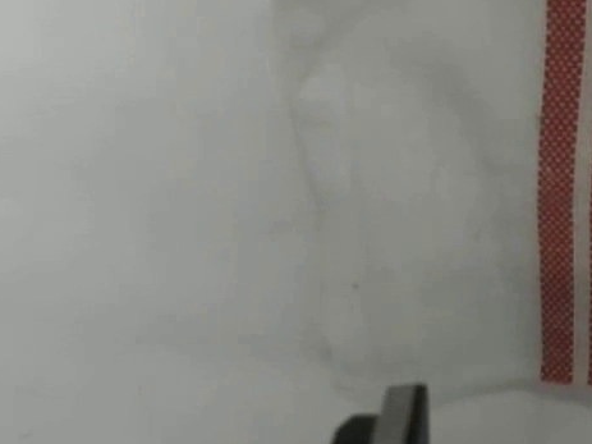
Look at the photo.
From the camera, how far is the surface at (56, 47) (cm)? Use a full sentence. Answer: In this image, the depth of the surface at (56, 47) is roughly 26.6 centimetres.
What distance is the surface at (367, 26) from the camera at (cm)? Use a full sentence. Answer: The surface at (367, 26) is at a depth of 26.2 centimetres.
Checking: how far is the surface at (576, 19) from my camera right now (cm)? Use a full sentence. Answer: The range from the camera to the surface at (576, 19) is 25.3 centimetres.
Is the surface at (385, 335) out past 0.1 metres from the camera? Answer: yes
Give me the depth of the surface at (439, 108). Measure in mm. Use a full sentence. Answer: The surface at (439, 108) has a depth from the camera of 264 millimetres.
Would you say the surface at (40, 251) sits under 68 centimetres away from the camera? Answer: yes
